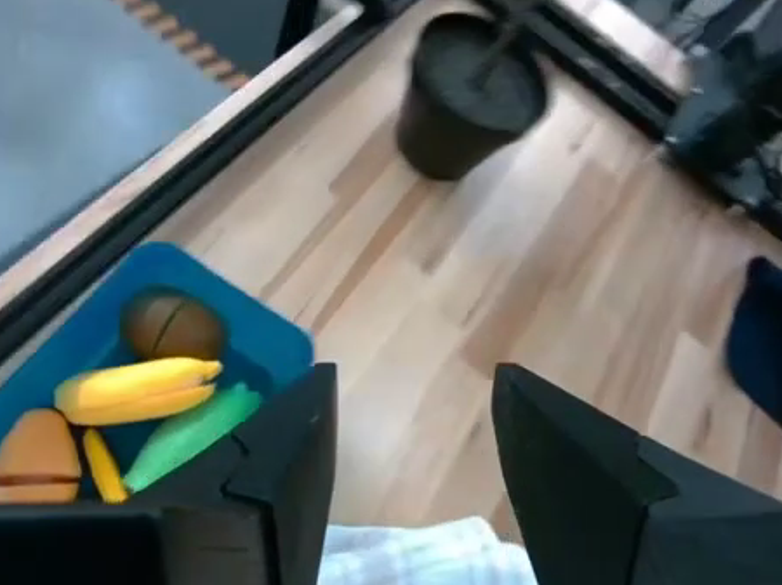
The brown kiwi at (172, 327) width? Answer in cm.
about 4.0 centimeters
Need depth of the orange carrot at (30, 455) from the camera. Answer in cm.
about 29.7 centimeters
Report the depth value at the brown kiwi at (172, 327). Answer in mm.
about 340 millimeters
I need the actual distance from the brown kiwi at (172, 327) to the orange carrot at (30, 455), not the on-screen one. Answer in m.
about 0.100 meters
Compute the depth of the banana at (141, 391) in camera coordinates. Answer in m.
about 0.315 meters
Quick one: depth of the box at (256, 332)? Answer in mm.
about 363 millimeters
